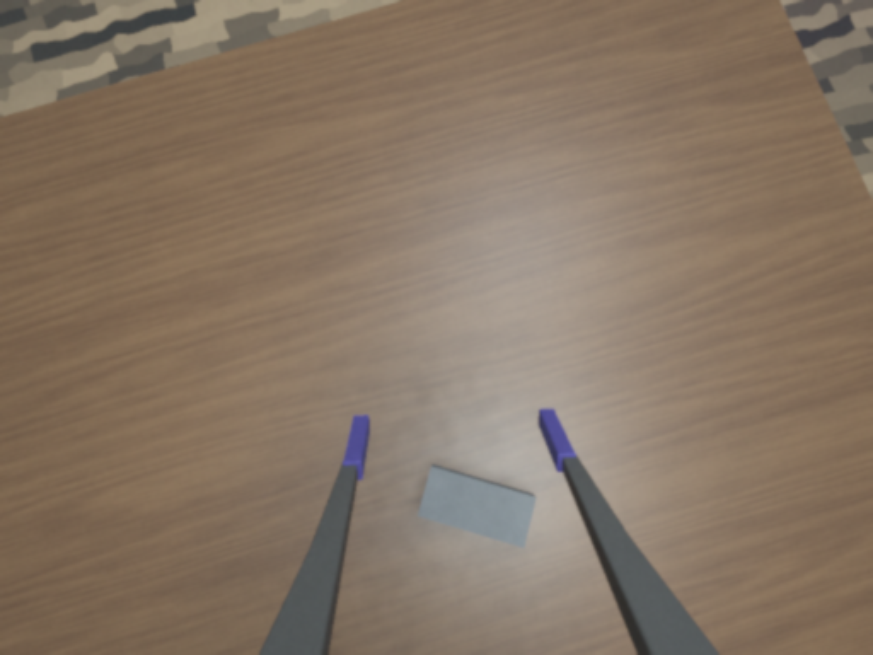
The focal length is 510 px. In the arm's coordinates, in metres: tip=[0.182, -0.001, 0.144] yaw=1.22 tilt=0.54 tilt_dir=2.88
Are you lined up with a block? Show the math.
Block: pixel (478, 505)
Going straight down, the gripper lands at: (453, 413)
Gap right in the image: about 0.014 m
Gap up in the image: about -0.061 m
Image right, in the arm's axes = (cos(yaw), sin(yaw)) = (cos(1.22), sin(1.22)) = (0.344, 0.939)
Image up, in the arm's axes = (-sin(yaw), cos(yaw)) = (-0.939, 0.344)
Move = gap right * image right + gap up * image up = 0.014 * (0.344, 0.939) + (-0.061) * (-0.939, 0.344) = (0.062, -0.008) m
Goal = tip + move = (0.182, -0.001) + (0.062, -0.008) = (0.244, -0.009) m
Length of the move = sqrt(0.062^2 + (-0.008)^2) = 0.063 m
Lined up (within 0.02 m)? 0.063 >= 0.02, so no
